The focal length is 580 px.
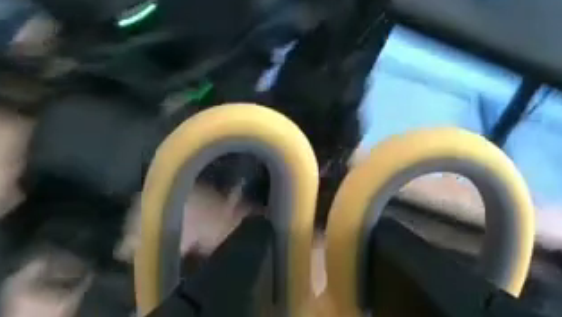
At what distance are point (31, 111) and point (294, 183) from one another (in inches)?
21.45

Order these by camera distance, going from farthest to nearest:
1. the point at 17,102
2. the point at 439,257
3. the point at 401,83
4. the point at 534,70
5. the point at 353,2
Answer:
1. the point at 401,83
2. the point at 534,70
3. the point at 17,102
4. the point at 353,2
5. the point at 439,257

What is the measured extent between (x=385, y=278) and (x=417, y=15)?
73.4 centimetres

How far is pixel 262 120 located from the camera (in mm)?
101

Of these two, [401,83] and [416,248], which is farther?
[401,83]

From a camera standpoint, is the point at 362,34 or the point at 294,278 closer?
the point at 294,278

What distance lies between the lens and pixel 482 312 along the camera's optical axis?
7.0cm

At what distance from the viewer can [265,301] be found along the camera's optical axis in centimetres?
8.3

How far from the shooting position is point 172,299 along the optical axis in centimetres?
7.2

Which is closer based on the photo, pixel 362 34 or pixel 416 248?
pixel 416 248

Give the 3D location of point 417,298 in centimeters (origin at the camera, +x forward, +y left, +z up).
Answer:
(7.6, -1.8, -1.8)

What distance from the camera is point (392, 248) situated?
0.090 metres

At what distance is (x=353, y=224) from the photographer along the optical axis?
99mm

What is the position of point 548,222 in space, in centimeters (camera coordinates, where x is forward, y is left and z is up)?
(70.3, -31.9, -7.7)

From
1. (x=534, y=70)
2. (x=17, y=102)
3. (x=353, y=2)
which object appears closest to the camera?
(x=353, y=2)

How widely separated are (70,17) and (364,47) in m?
0.255

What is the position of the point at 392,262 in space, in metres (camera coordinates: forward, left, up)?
(0.085, -0.016, -0.015)

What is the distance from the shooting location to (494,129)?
2.699m

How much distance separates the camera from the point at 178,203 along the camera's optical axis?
103mm

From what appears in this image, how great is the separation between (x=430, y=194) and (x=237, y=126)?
599mm

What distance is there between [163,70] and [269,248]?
0.674 feet

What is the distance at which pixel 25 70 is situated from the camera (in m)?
0.601

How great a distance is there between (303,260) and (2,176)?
0.475m
